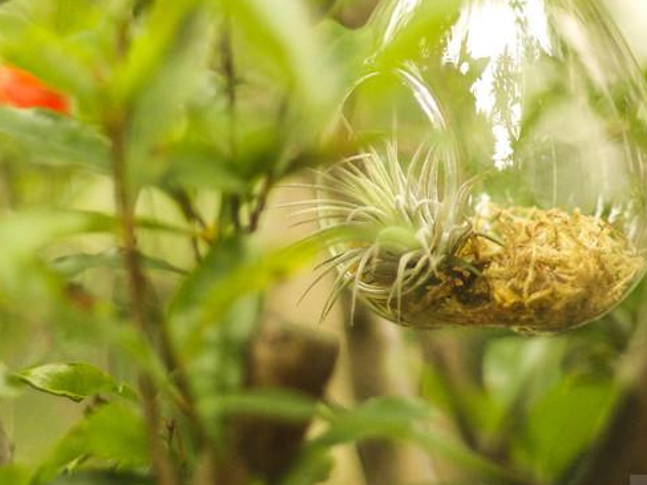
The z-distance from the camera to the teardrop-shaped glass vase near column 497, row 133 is 0.624 meters.
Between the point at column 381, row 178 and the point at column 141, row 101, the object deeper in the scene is the point at column 381, row 178.
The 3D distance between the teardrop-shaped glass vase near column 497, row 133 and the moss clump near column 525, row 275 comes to 0.046 meters.
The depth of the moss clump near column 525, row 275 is 0.613 meters.
